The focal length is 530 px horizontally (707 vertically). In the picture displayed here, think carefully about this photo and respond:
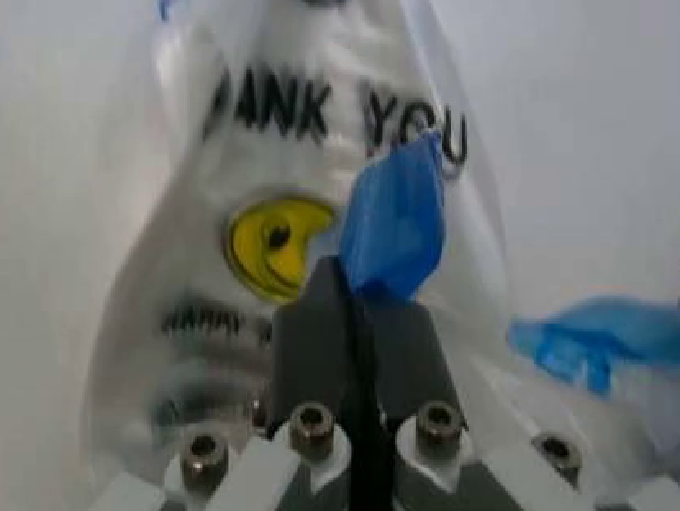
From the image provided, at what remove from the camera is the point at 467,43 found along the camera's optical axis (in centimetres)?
45.7

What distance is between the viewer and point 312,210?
417 mm

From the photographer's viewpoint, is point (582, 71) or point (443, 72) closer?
point (443, 72)

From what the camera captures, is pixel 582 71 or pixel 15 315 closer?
pixel 15 315

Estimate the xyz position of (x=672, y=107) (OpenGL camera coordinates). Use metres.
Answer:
(0.333, 0.111, -0.566)

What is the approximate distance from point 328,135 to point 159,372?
0.195 m

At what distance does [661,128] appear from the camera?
1.867ft

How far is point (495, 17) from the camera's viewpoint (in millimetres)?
460

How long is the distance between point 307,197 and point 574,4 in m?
0.272

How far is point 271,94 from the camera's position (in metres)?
0.401

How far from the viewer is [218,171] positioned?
40.1 cm

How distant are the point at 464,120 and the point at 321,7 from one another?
0.121 metres

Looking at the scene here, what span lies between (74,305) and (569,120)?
0.455 m

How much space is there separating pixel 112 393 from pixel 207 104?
193 mm

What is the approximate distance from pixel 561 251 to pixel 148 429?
1.394 ft

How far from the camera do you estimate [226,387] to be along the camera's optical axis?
0.443 metres

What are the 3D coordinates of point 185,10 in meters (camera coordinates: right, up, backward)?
(-0.088, 0.105, -0.301)

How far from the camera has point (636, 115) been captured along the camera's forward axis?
0.550 m

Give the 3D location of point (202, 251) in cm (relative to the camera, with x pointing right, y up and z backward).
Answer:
(-10.9, 0.2, -41.0)

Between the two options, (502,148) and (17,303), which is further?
(502,148)

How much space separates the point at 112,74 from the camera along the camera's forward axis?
35.8 cm
